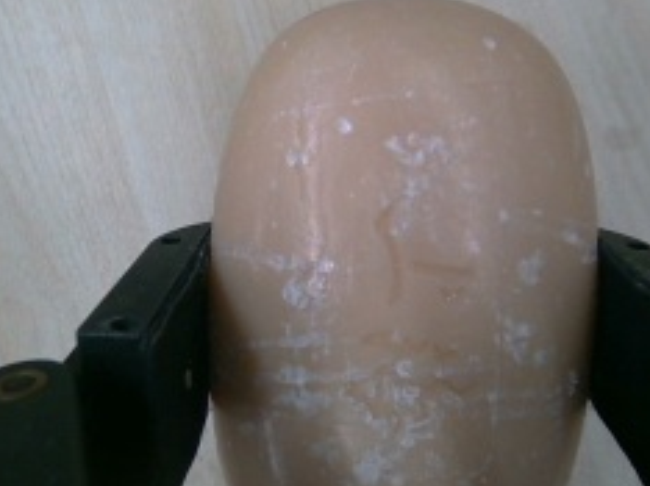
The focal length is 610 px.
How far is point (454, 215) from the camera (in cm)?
7.1
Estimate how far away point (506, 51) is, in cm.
7.7
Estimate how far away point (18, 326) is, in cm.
13.6
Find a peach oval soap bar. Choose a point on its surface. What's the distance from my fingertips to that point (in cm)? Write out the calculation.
Where the fingertips would meet: at (382, 254), depth: about 11.2 cm
Peach oval soap bar: at (404, 273), depth: about 7.0 cm
Ahead = object depth - fingertip depth = 7.0 - 11.2 = -4.2 cm
Right of the fingertips: about -0.1 cm
Down from the fingertips: about 0.0 cm
Total distance = sqrt(ahead^2 + right^2 + down^2) = sqrt((-4.2)^2 + (-0.1)^2 + 0.0^2) = 4.2 cm
